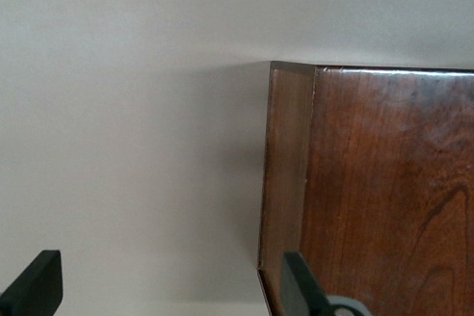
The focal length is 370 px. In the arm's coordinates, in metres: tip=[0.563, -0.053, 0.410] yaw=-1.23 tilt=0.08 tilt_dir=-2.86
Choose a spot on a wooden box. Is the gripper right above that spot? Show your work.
Wooden box: at (382, 155)
Spot straight below the gripper: (189, 126)
Offset right in the image ~ 0.194 m
Offset up in the image ~ 0.001 m
Image right, in the arm's axes = (cos(yaw), sin(yaw)) = (cos(-1.23), sin(-1.23)) = (0.334, -0.942)
Image up, in the arm's axes = (-sin(yaw), cos(yaw)) = (0.942, 0.334)
Move = offset right * image right + offset up * image up = 0.194 * (0.334, -0.942) + 0.001 * (0.942, 0.334) = (0.066, -0.182) m
Target = tip + move = (0.563, -0.053) + (0.066, -0.182) = (0.629, -0.235) m
Distance to move = sqrt(0.066**2 + (-0.182)**2) = 0.194 m
Lined up (within 0.02 m)? 0.194 >= 0.02, so no
